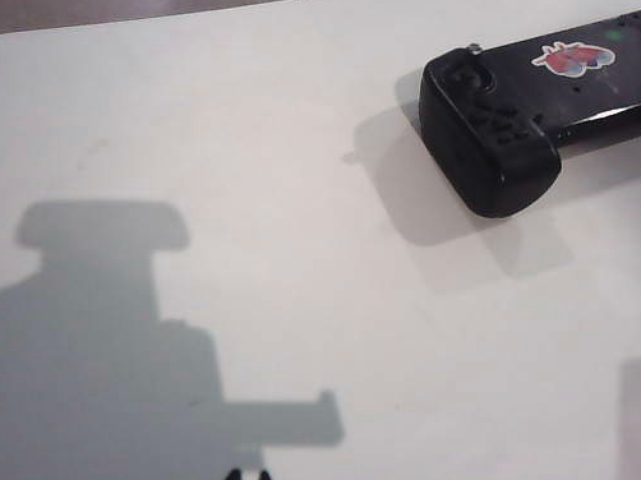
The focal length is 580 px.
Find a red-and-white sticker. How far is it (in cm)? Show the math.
Position in the image: (572, 56)
Endpoints: (542, 53), (606, 66)
Size in the image = √((606 − 542)² + (66 − 53)²) = 65 px
Physical size ≈ 3.8 cm
Distance from the camera = focal length × physical size ÷ size in the image = 580 × 3.8 ÷ 65 = 33.9 cm
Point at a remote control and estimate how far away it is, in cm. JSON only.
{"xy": [548, 98], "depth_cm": 33.8}
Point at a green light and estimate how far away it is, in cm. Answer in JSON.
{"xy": [612, 36], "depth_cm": 37.1}
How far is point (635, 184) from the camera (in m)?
0.338
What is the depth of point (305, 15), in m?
0.440
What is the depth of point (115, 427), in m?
0.265
